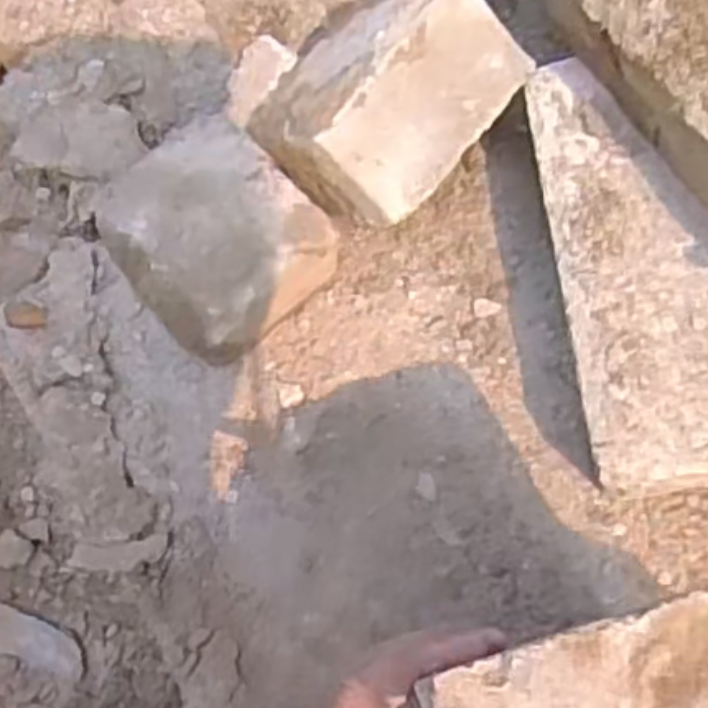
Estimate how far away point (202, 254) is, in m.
0.512
